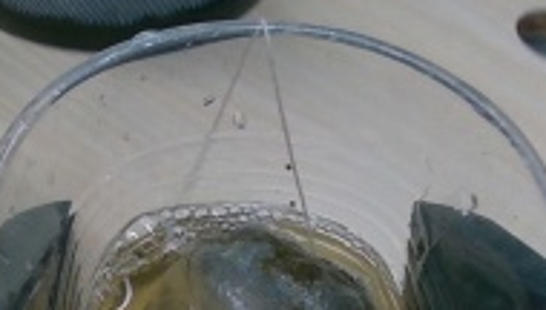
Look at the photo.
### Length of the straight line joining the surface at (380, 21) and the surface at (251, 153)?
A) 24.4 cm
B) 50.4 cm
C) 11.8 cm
A

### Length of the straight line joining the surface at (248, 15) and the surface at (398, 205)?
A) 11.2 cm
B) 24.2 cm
B

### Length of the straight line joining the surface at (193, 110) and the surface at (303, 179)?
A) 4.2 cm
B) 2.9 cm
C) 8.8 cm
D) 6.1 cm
B

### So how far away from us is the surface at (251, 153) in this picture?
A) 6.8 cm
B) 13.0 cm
B

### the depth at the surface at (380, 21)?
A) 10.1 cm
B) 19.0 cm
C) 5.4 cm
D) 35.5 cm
D

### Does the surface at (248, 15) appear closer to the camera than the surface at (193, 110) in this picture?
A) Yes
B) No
B

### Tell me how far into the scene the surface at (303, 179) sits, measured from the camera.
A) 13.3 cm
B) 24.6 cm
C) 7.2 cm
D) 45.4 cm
A

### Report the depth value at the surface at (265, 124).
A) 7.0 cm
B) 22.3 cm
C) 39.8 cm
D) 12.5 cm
D

